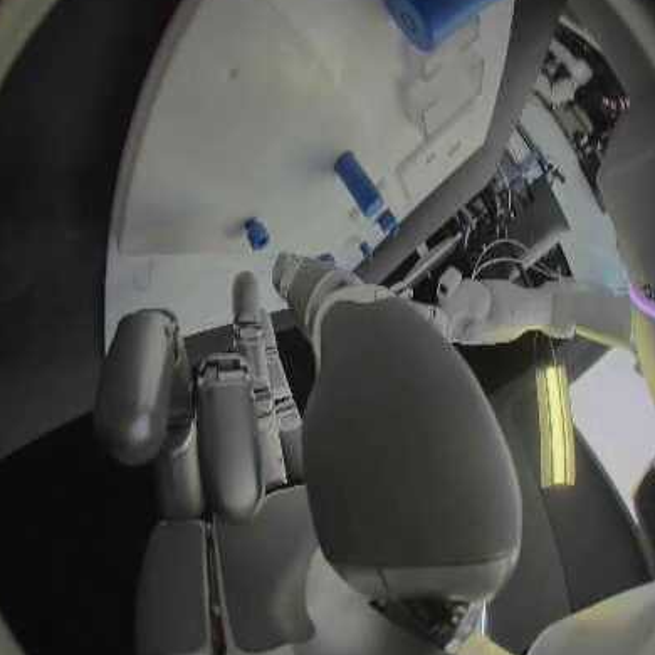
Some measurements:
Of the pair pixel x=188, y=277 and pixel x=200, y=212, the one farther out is pixel x=188, y=277.
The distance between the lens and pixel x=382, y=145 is 0.17 meters.
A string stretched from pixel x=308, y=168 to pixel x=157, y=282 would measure 0.12 meters.
